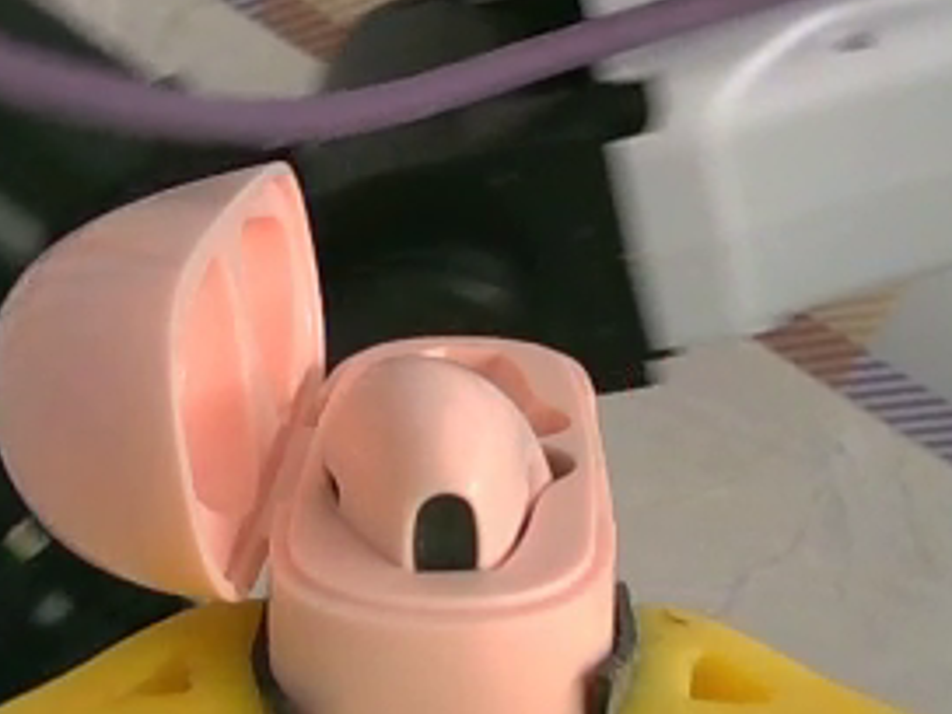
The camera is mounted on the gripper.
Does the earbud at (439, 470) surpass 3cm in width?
no
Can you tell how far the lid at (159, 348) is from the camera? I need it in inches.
It's about 3.1in away.
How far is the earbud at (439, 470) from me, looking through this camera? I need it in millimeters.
Its depth is about 75mm.
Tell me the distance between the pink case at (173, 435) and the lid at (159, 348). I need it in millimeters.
The distance is about 5mm.
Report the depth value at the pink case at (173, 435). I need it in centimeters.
7.9cm or so.
